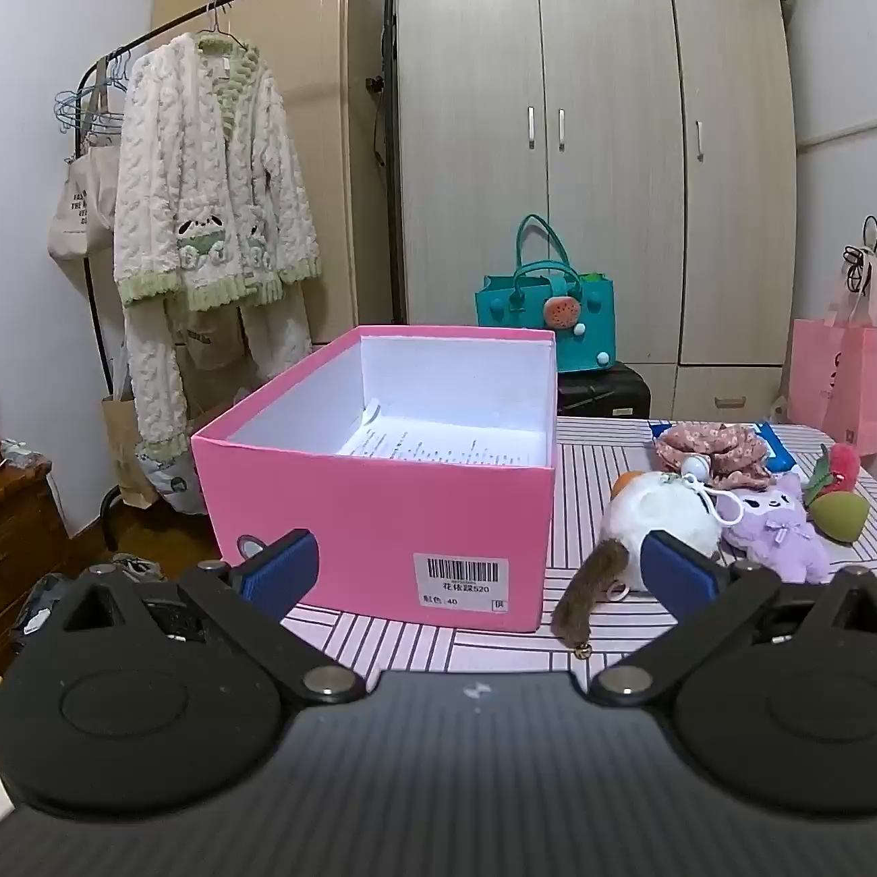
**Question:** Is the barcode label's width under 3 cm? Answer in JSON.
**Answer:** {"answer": false}

